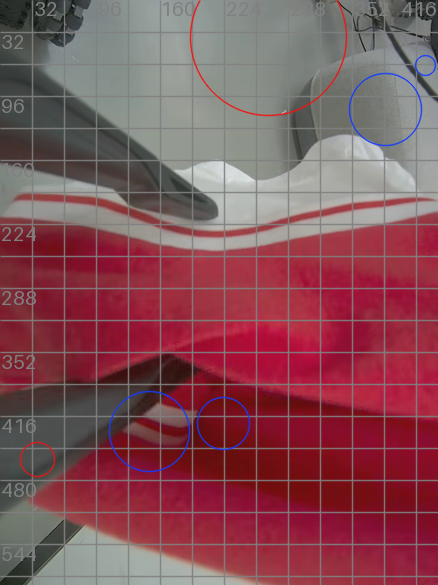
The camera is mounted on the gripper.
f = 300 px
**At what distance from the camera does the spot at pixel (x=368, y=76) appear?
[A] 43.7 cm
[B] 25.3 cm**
A

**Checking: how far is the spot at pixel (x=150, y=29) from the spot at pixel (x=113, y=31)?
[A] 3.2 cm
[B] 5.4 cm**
B

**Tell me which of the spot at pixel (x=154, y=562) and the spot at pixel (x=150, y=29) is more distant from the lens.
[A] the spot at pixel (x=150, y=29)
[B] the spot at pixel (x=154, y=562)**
B

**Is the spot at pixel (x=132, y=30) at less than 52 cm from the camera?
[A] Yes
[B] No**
A

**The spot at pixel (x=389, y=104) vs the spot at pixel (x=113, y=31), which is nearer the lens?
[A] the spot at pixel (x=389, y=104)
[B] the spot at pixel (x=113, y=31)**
B

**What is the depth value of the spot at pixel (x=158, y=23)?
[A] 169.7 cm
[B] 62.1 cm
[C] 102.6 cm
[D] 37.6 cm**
D

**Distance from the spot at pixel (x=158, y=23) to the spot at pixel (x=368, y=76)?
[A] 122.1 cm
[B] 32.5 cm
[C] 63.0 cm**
B

